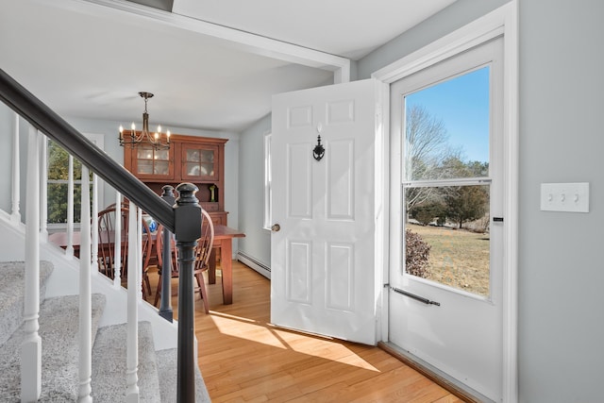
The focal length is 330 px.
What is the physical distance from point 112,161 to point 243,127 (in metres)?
4.64

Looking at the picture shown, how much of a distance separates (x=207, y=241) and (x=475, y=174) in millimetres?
2369

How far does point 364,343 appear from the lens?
247 centimetres

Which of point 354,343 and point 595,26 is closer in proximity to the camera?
point 595,26

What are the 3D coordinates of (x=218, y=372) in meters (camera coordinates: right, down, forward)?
(-0.54, 1.10, 2.11)

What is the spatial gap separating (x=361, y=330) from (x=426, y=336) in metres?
0.47

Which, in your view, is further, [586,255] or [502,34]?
[502,34]

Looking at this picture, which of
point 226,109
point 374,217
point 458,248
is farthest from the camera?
point 226,109

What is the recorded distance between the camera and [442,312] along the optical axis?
2.12 meters

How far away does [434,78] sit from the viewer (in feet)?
7.18

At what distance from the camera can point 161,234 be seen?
9.78 feet

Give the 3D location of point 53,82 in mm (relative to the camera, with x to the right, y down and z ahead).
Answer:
(-2589, -1238, 3420)

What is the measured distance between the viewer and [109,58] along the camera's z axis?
112 inches

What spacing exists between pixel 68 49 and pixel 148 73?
65 centimetres

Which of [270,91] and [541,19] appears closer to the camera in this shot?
[541,19]

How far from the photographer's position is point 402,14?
208cm

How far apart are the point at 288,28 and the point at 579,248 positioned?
2102 mm

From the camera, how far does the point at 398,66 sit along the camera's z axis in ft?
7.63

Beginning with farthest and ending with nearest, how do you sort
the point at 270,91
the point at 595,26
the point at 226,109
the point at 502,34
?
1. the point at 226,109
2. the point at 270,91
3. the point at 502,34
4. the point at 595,26

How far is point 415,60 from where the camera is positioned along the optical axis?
7.22 ft

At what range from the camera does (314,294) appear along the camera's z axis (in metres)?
2.66

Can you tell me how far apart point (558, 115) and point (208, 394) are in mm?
2206

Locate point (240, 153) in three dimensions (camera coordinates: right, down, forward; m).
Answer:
(-1.11, -0.86, 5.88)
